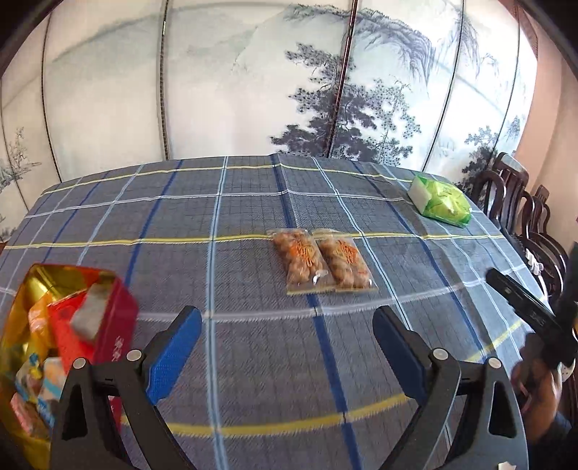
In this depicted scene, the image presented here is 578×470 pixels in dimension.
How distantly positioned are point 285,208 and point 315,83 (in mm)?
425

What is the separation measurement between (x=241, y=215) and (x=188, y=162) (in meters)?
0.24

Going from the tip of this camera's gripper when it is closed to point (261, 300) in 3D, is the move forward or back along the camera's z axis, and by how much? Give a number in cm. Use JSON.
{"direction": "forward", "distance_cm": 9.1}

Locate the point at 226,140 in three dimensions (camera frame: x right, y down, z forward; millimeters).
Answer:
(-178, -306, 580)

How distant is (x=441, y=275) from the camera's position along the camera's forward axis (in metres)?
0.27

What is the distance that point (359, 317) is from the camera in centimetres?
21.7

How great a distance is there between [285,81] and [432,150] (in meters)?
0.68

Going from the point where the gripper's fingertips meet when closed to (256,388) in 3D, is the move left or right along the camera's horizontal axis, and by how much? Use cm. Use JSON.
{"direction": "left", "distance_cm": 2.6}

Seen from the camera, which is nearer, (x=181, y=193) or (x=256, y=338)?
(x=256, y=338)

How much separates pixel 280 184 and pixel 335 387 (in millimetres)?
328

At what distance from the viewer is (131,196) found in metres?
0.33

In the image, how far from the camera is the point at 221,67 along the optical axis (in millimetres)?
422

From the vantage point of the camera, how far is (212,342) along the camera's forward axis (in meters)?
0.18

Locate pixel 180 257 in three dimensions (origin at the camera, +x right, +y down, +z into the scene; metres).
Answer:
(-0.130, 0.014, 0.248)

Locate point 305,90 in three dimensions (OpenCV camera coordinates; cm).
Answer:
(4.8, -42.7, 50.5)

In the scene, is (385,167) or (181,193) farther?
(385,167)

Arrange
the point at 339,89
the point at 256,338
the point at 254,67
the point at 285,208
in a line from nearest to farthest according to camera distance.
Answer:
the point at 256,338
the point at 285,208
the point at 254,67
the point at 339,89

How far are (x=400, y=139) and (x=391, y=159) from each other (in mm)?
86

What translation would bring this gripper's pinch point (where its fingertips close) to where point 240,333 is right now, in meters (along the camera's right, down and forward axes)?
(-0.044, 0.047, 0.062)

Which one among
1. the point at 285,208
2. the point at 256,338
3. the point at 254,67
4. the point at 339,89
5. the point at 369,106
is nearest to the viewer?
the point at 256,338

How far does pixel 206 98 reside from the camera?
477 millimetres

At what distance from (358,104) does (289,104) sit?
0.693 feet

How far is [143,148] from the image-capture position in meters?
0.53

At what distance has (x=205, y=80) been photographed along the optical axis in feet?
1.44

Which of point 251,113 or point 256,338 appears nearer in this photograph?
point 256,338

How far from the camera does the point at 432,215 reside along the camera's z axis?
14.70 inches

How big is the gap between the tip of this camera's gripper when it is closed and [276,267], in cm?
12.4
